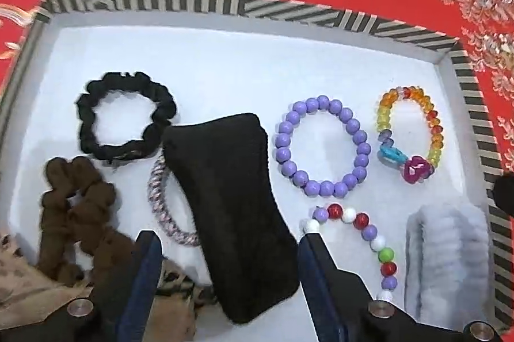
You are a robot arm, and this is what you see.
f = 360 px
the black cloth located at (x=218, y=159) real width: 4.2 cm
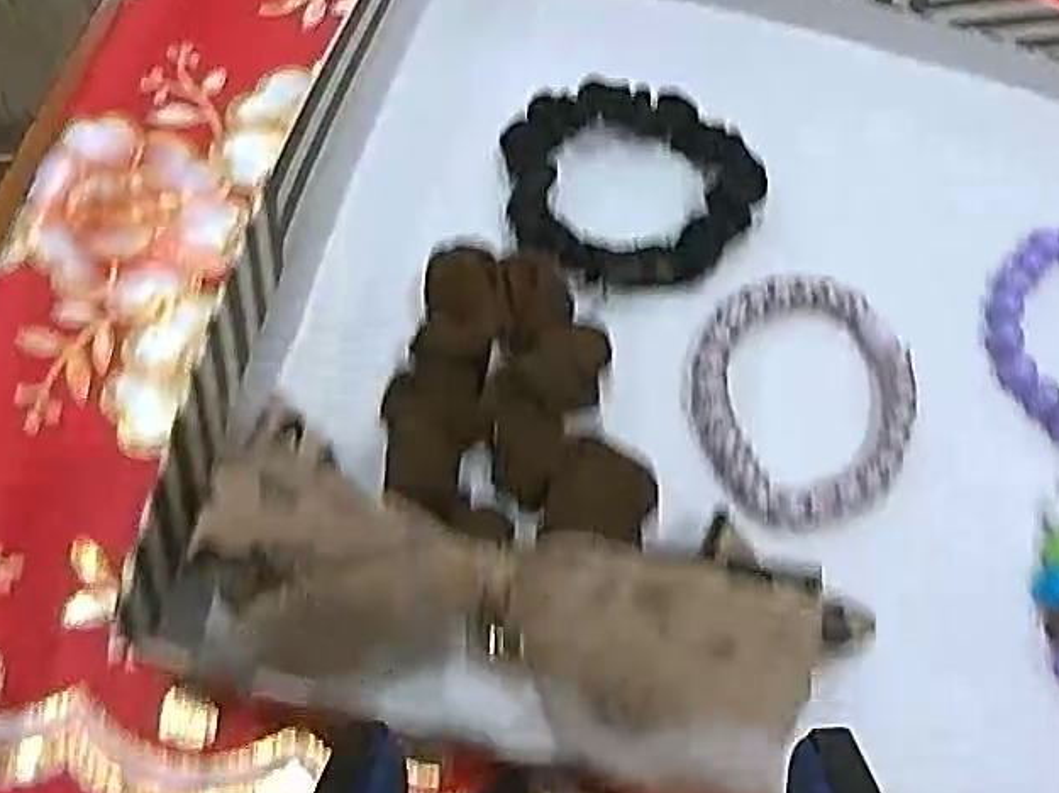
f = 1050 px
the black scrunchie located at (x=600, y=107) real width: 6.3 cm
